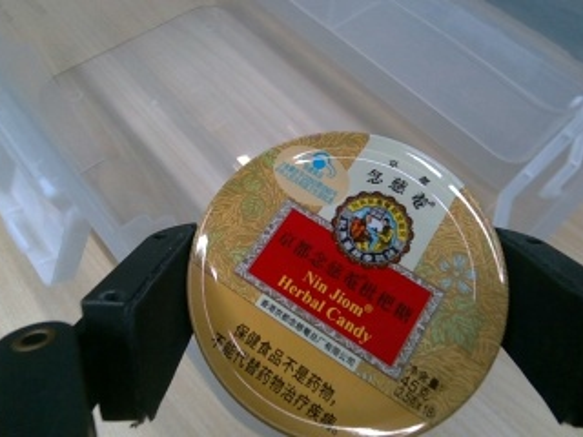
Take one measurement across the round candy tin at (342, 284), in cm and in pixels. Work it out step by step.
True span ≈ 6.3 cm
Opposite edges: (190, 284), (505, 284)
Span in pixels = 505 - 190 = 315 px
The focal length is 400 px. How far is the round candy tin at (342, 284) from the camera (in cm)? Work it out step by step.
Distance = focal length × true span / span in pixels = 400 × 6.3 / 315 = 8.0 cm
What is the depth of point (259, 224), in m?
0.081
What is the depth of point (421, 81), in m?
0.315
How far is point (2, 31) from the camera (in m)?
0.324
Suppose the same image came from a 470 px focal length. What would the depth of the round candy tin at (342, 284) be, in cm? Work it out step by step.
Distance = focal length × true span / span in pixels = 470 × 6.3 / 315 = 9.4 cm
